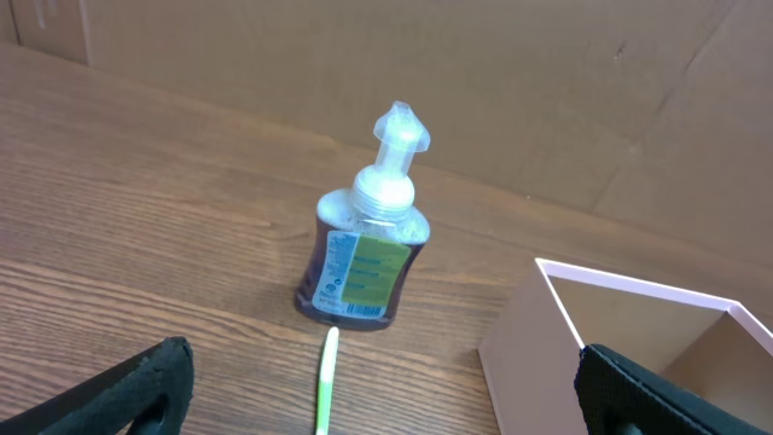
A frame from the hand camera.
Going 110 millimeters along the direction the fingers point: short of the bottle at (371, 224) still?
Yes.
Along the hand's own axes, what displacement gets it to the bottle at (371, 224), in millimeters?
The hand-frame displacement from the fingertips to the bottle at (371, 224) is 11 millimeters to the left, 44 millimeters down and 158 millimeters forward.
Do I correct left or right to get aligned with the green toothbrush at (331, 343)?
Looks like left.
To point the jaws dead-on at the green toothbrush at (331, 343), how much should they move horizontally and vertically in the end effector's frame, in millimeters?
It's 40 millimeters to the left and 133 millimeters down in the gripper's frame.
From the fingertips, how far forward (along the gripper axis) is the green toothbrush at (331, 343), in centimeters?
14.4 centimeters.
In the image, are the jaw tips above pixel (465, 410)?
Yes.
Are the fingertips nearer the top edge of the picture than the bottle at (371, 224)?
No.
